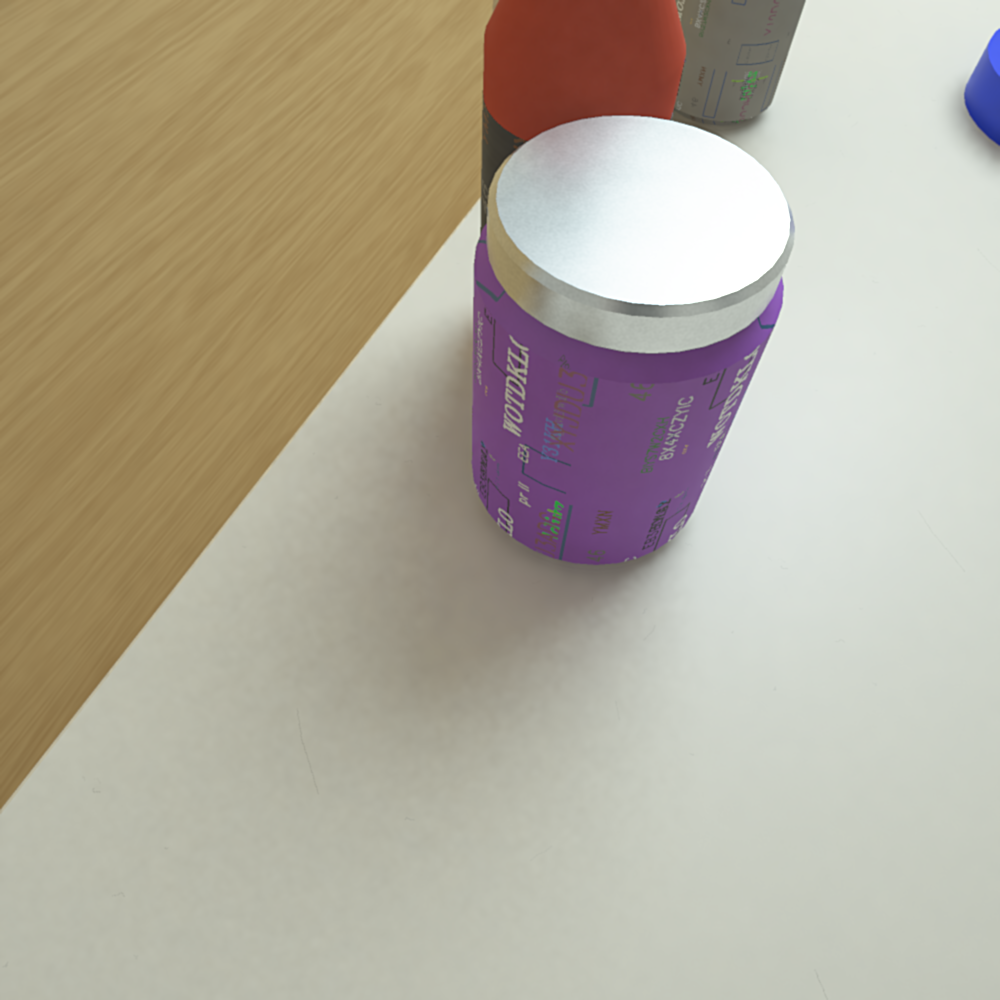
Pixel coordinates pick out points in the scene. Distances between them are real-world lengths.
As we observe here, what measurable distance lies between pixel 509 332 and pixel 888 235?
25.6cm

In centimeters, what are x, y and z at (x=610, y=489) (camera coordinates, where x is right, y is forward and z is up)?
(3.1, 22.7, 0.3)

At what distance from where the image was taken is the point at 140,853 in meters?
0.22

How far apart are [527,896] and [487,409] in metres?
0.13

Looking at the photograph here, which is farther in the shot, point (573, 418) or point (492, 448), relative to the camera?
point (492, 448)

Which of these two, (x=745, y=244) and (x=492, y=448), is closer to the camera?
(x=745, y=244)

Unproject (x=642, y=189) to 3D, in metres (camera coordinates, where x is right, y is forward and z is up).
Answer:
(0.035, 0.197, 0.075)

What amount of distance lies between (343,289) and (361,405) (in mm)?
627

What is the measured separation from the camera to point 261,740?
0.772 ft

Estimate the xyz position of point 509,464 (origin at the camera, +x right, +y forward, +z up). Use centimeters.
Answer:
(0.3, 23.8, 1.0)

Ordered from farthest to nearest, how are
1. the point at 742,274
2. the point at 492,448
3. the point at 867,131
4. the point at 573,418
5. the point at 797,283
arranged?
the point at 867,131 > the point at 797,283 > the point at 492,448 > the point at 573,418 > the point at 742,274

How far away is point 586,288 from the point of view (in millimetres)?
178

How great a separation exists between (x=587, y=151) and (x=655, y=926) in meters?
0.20

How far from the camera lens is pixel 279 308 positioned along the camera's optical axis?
0.79 m

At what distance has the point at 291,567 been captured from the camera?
0.27 m

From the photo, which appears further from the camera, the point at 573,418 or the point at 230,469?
the point at 230,469

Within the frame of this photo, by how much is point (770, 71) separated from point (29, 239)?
43.5 cm

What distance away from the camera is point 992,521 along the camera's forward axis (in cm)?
28.6

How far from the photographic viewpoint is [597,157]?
204 mm

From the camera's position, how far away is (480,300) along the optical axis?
0.675 ft

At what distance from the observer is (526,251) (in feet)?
0.60

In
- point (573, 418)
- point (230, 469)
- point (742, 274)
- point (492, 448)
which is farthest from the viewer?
point (230, 469)

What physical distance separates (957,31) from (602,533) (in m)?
0.43
